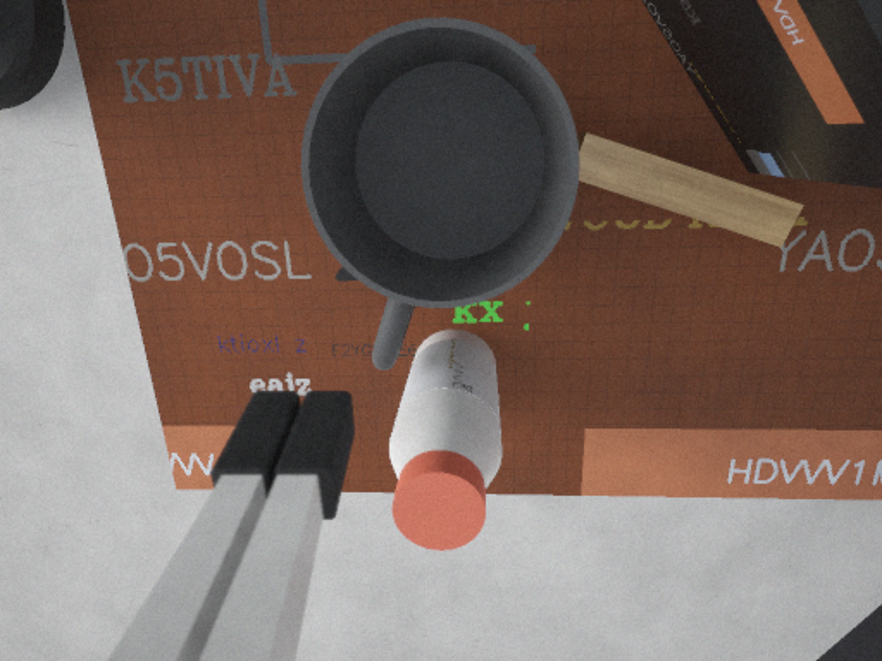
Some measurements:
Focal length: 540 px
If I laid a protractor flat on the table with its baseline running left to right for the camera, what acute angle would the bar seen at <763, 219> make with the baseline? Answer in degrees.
17
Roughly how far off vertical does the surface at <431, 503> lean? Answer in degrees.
90
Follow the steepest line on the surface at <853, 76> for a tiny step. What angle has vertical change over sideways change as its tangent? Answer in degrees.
90
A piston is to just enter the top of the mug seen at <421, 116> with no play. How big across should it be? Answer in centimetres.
9
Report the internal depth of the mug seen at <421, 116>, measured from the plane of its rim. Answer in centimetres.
7
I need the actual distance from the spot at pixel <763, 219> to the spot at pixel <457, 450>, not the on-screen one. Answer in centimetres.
17
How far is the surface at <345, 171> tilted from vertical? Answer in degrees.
2
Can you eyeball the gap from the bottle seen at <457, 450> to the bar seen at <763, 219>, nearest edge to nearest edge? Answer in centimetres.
9
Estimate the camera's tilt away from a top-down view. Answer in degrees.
20
